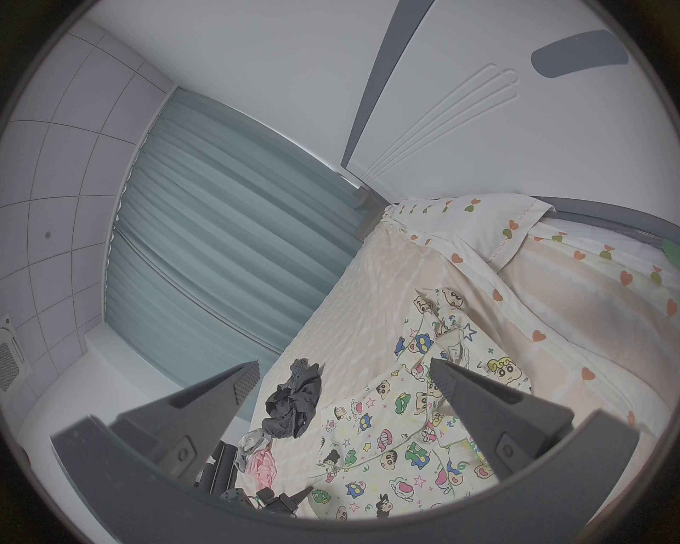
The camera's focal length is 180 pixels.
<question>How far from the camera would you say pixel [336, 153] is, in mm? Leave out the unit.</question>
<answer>983</answer>
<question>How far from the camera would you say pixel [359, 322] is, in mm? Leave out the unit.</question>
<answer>699</answer>
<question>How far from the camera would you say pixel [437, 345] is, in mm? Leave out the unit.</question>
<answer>314</answer>
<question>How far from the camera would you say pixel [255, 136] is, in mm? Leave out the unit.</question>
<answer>1248</answer>
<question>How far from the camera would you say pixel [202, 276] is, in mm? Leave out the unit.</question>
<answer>1484</answer>
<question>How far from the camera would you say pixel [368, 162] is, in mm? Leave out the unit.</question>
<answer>789</answer>
